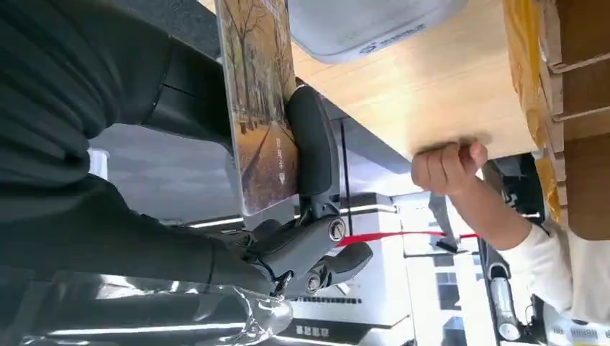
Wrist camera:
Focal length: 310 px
### Check which of the spot at x=506, y=60 and the spot at x=583, y=60 is farther from the camera.
[A] the spot at x=583, y=60
[B] the spot at x=506, y=60
B

### Is distance camera to the spot at x=523, y=314 smaller than 220 centimetres?
[A] Yes
[B] No
A

### Distance from the spot at x=454, y=233 to the spot at x=506, y=60?
[A] 85.6 centimetres
[B] 178.5 centimetres
[C] 775.7 centimetres
[D] 372.1 centimetres
D

